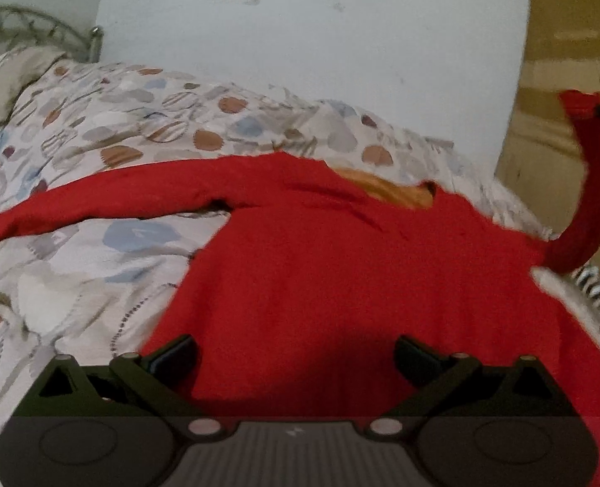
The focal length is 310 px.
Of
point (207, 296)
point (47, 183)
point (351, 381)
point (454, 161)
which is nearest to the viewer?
point (351, 381)

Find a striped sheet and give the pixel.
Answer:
(597, 294)

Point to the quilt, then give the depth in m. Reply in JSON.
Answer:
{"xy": [84, 265], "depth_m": 0.190}

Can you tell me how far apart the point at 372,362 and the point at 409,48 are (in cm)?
147.7

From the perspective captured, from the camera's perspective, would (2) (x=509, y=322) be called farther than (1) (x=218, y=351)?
Yes

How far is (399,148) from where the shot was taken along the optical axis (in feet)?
1.892

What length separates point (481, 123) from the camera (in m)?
1.257

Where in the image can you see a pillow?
(4,81)

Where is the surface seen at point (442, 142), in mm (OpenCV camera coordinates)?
(586, -424, 1140)

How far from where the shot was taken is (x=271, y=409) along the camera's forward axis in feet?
0.412

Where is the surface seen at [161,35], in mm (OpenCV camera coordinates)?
(-700, -1084, 1208)

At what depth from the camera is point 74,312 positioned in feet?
0.506

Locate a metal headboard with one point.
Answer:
[21,19]

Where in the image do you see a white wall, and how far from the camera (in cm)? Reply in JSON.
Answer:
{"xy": [313, 36], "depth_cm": 118.9}

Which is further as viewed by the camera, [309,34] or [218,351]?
[309,34]

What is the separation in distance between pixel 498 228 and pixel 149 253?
1.511ft

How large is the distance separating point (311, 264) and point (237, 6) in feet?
4.934

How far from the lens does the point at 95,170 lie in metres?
0.331

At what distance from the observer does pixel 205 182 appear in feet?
1.045

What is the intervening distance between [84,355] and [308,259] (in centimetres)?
16.6

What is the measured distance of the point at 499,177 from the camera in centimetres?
128.9

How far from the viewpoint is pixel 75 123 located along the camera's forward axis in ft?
1.286
